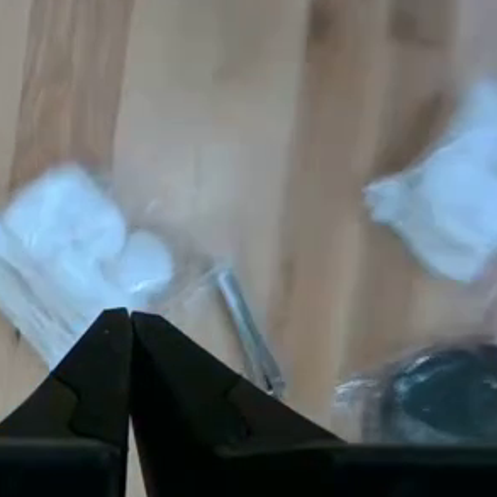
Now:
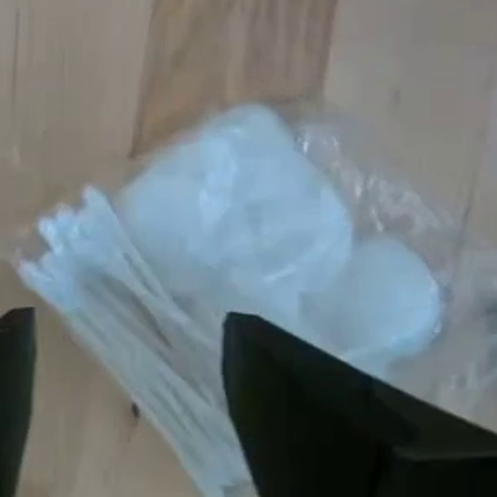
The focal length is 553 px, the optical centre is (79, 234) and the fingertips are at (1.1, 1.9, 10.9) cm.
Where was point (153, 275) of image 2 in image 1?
[22, 256]
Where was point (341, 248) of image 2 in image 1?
[119, 237]
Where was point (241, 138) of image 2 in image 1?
[62, 185]
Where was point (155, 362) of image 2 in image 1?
[28, 304]
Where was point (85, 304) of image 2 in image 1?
out of view
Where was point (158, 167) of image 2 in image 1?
[22, 199]
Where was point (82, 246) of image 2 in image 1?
out of view
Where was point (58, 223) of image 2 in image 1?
out of view
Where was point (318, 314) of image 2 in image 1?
[102, 271]
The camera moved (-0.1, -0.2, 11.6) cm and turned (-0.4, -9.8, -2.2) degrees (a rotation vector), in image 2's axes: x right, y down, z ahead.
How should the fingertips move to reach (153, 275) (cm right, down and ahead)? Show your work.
In image 1: (22, 256)
Lens distortion: small
Corrected for the turn = (22, 256) rotated by (0.4, 9.8, 2.2) degrees = (116, 252)
Parallax in x = 116 - 153 = -37 px
Pixels from centre = 116 - 79 = 37 px
Depth = (focal length * move right - pixels from centre * move ahead) / parallax = (553 * (-0.1) - 37 * 11.6) / (-37) = (-55.3 - 429.2) / (-37) = -484.5 / (-37) = 13.1 cm
Right of the camera = (x - centre x) * depth / focal length = (153 - 79) * 13.1 / 553 = 1.8 cm
Down from the camera = (y - centre y) * depth / focal length = (275 - 234) * 13.1 / 553 = 1.0 cm
From the fingertips = (right, down, depth) - fingertips = (1.8, 1.0, 13.1) - (1.1, 1.9, 10.9) = (0.7, -0.9, 2.2) cm
Between the fingers? no
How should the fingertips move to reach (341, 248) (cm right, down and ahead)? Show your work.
In image 1: (119, 237)
Lens distortion: small
Corrected for the turn = (119, 237) rotated by (0.4, 9.8, 2.2) degrees = (216, 237)
Parallax in x = 216 - 341 = -125 px
Pixels from centre = 216 - 79 = 137 px
Depth = (focal length * move right - pixels from centre * move ahead) / parallax = (553 * (-0.1) - 137 * 11.6) / (-125) = (-55.3 - 1589.2) / (-125) = -1644.5 / (-125) = 13.2 cm
Right of the camera = (x - centre x) * depth / focal length = (341 - 79) * 13.2 / 553 = 6.3 cm
Down from the camera = (y - centre y) * depth / focal length = (248 - 234) * 13.2 / 553 = 0.3 cm
From the fingertips = (right, down, depth) - fingertips = (6.3, 0.3, 13.2) - (1.1, 1.9, 10.9) = (5.2, -1.6, 2.3) cm
Between the fingers? no
